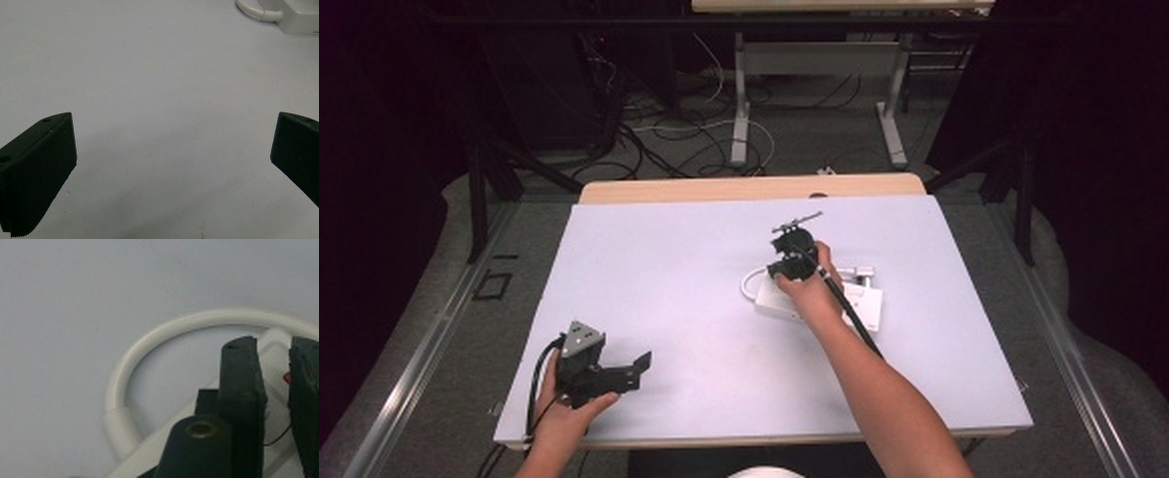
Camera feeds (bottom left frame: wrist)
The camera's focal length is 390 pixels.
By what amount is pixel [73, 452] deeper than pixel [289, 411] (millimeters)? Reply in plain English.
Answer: With pixel [289, 411] set to zero depth, pixel [73, 452] sits at 66 mm.
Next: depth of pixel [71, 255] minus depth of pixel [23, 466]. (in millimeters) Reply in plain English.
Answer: Along the depth axis, pixel [71, 255] lies beyond pixel [23, 466] by 29 mm.
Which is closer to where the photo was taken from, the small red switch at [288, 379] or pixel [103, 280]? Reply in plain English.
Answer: The small red switch at [288, 379] and pixel [103, 280] differ in depth, and the closer of them is the small red switch at [288, 379].
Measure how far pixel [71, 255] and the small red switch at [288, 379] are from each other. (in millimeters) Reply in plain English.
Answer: Measured in 3D, the distance from pixel [71, 255] to the small red switch at [288, 379] is 130 mm.
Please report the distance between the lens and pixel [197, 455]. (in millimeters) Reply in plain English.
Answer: From the lens, pixel [197, 455] is about 64 mm away.
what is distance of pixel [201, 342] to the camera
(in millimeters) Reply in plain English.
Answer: The depth at pixel [201, 342] is 151 mm.
